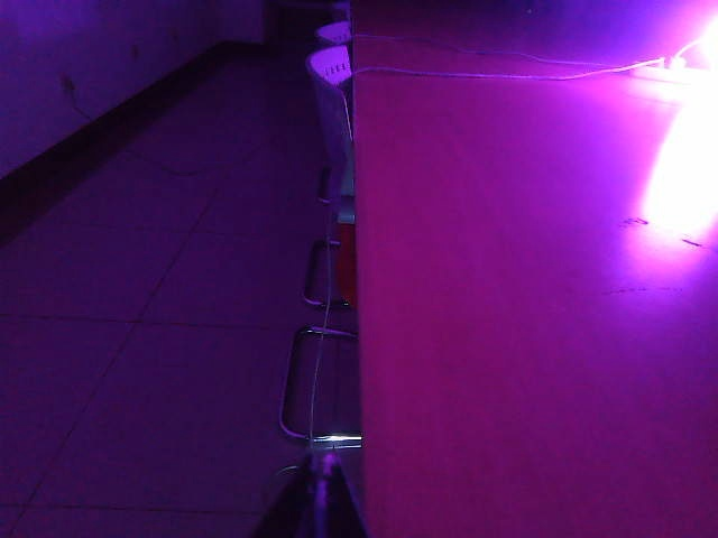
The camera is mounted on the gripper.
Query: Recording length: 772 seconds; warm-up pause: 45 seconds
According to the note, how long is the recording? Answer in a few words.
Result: 772 seconds
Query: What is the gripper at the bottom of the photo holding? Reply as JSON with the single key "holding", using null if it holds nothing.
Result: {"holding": null}
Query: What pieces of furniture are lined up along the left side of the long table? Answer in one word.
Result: Chairs
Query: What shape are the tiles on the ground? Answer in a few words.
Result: Rectangular, with straight edges
Query: What is the distance between the spot at pixel (38, 510) and the floor located at (147, 281), measured point to point? A rough figure will do. Tell me briefly.
Result: Roughly 0.9 m.
